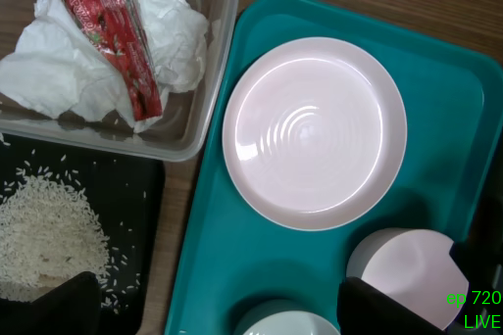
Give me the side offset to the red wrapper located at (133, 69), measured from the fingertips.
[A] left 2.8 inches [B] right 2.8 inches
[A]
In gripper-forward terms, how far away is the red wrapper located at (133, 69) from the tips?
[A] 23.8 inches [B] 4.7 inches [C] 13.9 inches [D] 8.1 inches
[D]
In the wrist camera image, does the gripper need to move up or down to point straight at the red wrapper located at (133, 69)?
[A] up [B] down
[A]
